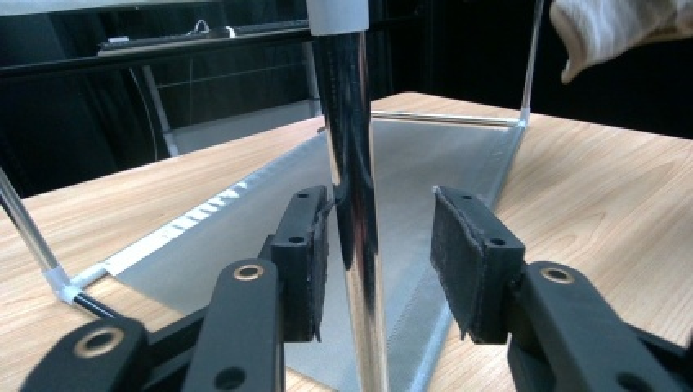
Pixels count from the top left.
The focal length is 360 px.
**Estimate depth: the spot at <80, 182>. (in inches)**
53.6 in

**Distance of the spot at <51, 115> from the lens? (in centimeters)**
124.3 cm

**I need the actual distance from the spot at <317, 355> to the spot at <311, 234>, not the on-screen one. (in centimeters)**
14.5 cm

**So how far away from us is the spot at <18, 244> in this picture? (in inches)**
13.3 in

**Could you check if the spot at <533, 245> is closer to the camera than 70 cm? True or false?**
true

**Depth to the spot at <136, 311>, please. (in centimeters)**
24.4 cm

